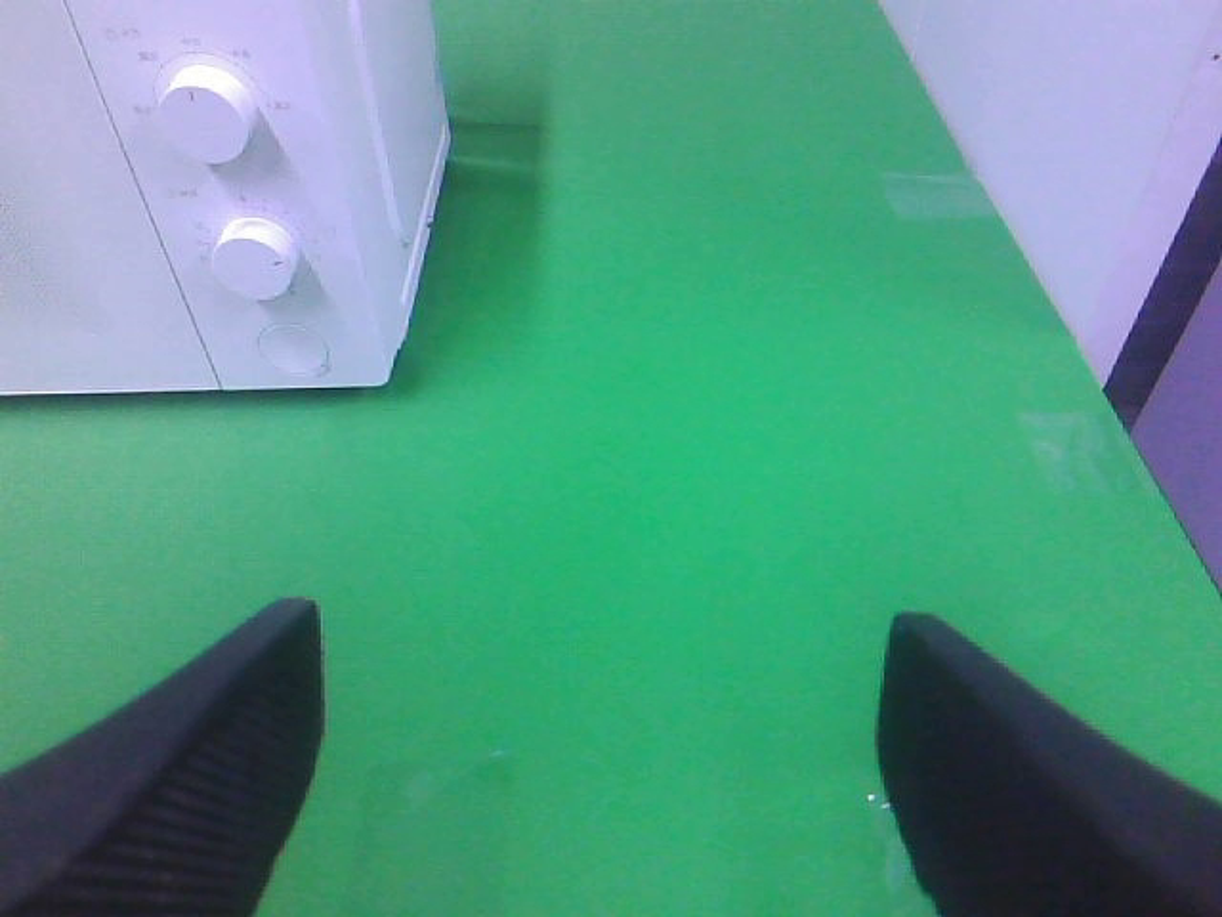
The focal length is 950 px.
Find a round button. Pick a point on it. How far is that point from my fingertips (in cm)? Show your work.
Where the fingertips would meet: at (613, 673), depth ~ 12.0 cm
Round button: at (256, 249), depth ~ 44.2 cm
Forward = object depth - fingertip depth = 44.2 - 12.0 = 32.2 cm
Right of the fingertips ~ -16.3 cm
Down from the fingertips ~ -11.2 cm
Total distance = sqrt(forward**2 + right**2 + down**2) = sqrt(32.2**2 + (-16.3)**2 + (-11.2)**2) = 37.8 cm
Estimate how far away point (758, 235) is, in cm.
65.4
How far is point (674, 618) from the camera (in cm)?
43.9
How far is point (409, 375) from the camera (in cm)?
55.7
